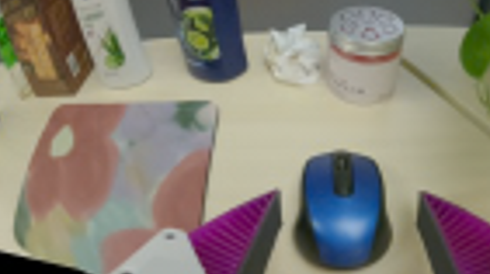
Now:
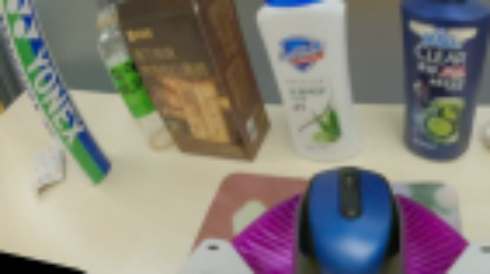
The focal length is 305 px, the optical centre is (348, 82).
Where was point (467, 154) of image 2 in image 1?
[246, 75]
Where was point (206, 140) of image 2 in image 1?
[45, 79]
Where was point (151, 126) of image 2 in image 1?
[16, 74]
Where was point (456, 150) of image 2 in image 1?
[230, 70]
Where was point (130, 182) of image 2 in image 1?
[5, 127]
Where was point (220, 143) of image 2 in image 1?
[53, 80]
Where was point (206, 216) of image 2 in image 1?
[38, 143]
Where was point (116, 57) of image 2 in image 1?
out of view
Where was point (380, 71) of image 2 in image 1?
hidden
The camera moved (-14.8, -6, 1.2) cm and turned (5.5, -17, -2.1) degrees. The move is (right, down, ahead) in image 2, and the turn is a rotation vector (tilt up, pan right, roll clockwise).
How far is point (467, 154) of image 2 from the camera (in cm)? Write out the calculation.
In image 1: (246, 75)
Lens distortion: too large to triangulate
Depth ≈ 32.0 cm
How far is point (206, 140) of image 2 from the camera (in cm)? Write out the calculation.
In image 1: (45, 79)
Lens distortion: too large to triangulate
Depth ≈ 33.6 cm
